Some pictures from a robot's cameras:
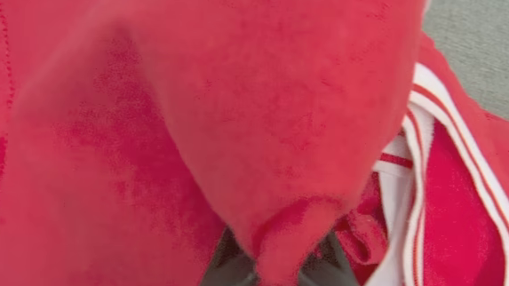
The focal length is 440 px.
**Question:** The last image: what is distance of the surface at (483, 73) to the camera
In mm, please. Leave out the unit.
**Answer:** 248

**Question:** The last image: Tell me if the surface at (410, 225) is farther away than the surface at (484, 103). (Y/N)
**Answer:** N

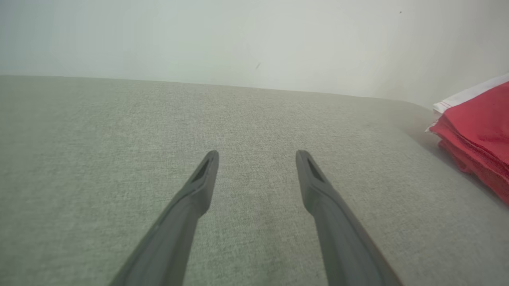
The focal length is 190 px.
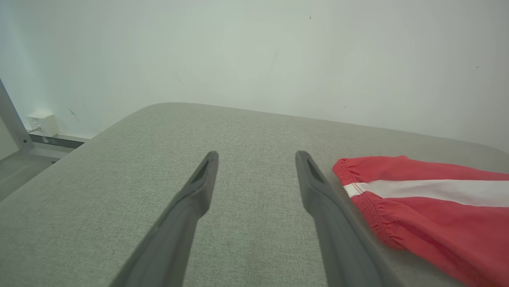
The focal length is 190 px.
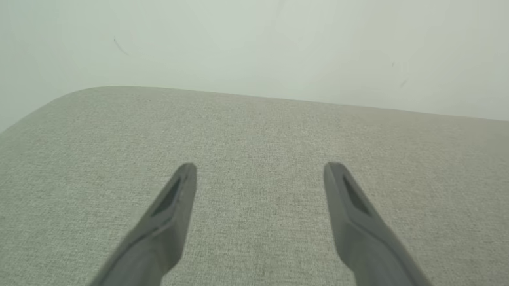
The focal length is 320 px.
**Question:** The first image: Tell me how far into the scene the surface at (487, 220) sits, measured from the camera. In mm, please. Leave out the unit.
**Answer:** 190

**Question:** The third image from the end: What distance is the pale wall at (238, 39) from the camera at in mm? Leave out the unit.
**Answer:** 447

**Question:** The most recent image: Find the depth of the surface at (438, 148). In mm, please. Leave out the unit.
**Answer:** 365

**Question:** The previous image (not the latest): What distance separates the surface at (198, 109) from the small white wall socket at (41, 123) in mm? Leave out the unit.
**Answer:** 799

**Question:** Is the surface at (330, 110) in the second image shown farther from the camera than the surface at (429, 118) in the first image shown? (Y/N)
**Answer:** Y

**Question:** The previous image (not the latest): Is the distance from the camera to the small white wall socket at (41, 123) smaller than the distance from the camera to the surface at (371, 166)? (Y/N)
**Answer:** N

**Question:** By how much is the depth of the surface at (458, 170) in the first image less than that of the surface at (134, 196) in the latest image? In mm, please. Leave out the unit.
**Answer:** 76

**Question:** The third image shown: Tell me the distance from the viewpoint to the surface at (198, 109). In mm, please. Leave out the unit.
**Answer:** 482

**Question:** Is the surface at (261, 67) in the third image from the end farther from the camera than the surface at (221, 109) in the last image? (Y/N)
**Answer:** Y

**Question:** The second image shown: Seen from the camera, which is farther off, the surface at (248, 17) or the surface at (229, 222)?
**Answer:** surface at (248, 17)

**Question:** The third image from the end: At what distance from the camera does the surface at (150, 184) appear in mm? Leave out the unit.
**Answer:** 132

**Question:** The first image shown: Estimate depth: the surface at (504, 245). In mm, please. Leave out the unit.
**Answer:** 185

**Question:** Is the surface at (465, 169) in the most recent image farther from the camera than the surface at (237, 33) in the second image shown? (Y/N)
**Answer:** N

